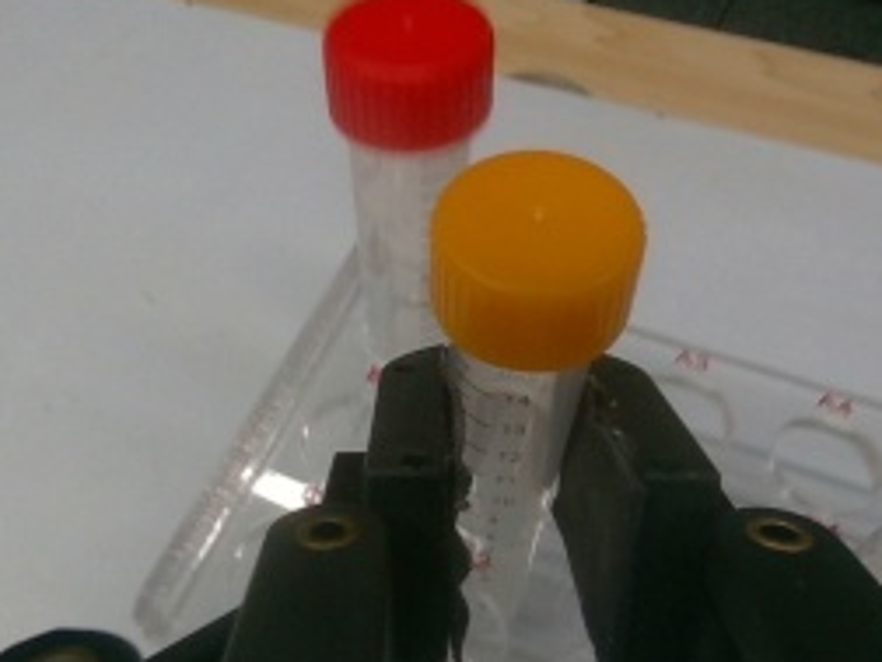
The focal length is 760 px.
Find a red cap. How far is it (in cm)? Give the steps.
Location: (411, 40)
Endpoints: (327, 70), (491, 70)
Size in pixels = 491 - 327 = 164 px
Physical size ≈ 1.9 cm
Depth = focal length * physical size / size in pixels = 760 * 1.9 / 164 = 8.8 cm
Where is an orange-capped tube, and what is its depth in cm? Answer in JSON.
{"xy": [540, 225], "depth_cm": 5.9}
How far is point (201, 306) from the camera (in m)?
0.226
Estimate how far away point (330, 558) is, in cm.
6.8
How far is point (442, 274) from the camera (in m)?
0.060
